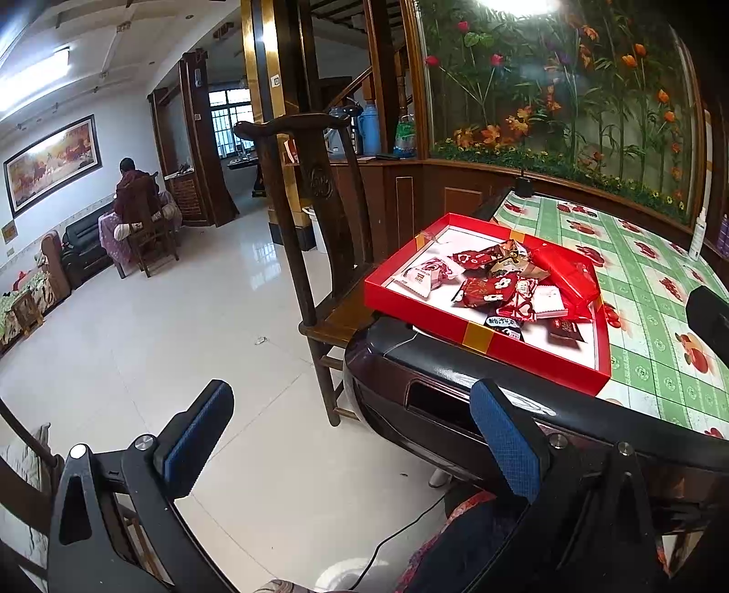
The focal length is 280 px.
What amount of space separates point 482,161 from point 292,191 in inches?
56.95

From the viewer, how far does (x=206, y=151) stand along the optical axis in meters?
2.88

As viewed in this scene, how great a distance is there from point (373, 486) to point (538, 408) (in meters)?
0.81

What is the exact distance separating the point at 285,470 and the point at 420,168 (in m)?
1.67

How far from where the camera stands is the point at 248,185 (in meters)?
3.98

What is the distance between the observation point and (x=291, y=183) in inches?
81.06

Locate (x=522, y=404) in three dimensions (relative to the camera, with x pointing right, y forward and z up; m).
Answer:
(0.136, 0.180, -0.083)

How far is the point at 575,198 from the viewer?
1035mm

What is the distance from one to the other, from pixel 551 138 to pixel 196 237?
3733 millimetres

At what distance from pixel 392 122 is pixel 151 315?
2205 millimetres

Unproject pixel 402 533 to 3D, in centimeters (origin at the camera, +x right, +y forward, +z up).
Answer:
(16.0, 62.9, -71.9)

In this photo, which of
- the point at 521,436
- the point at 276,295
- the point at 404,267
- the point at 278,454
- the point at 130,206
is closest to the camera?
the point at 521,436

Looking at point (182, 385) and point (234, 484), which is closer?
point (234, 484)

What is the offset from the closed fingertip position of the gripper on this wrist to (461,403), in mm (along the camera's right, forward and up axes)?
(91, 75, -50)

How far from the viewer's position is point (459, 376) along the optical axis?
0.22 meters

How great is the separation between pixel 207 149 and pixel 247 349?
2.93 metres

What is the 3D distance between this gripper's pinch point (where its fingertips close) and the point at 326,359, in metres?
0.66

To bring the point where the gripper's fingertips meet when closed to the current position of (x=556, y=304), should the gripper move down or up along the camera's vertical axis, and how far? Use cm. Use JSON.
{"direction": "up", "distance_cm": 3.0}

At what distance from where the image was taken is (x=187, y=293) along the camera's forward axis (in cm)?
199.3

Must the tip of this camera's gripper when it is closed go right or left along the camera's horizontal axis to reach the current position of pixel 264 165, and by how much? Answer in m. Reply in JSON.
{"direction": "left", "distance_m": 0.177}

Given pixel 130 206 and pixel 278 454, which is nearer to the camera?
pixel 278 454

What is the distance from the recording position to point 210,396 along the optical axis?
0.09 meters

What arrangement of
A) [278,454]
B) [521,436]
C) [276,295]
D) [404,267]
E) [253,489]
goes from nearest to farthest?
1. [521,436]
2. [404,267]
3. [253,489]
4. [278,454]
5. [276,295]

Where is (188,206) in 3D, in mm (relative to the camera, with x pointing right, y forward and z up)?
(-2373, 3487, 1363)

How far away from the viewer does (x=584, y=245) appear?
411mm

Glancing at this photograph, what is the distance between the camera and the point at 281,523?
26.67 inches

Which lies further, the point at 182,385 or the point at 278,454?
the point at 182,385
